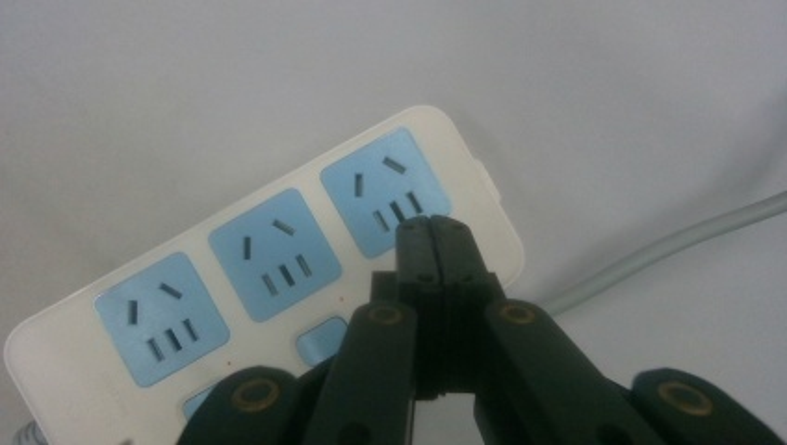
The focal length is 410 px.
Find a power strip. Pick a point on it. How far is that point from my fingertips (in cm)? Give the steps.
Where the fingertips would meet: at (424, 245), depth ≈ 11.2 cm
Power strip: at (268, 269), depth ≈ 13.3 cm
Forward = object depth - fingertip depth = 13.3 - 11.2 = 2.1 cm
Right of the fingertips ≈ -5.0 cm
Down from the fingertips ≈ 0.9 cm
Distance = sqrt(forward^2 + right^2 + down^2) = sqrt(2.1^2 + (-5.0)^2 + 0.9^2) = 5.5 cm
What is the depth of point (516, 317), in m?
0.07
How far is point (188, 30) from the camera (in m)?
0.17
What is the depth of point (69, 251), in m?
0.16
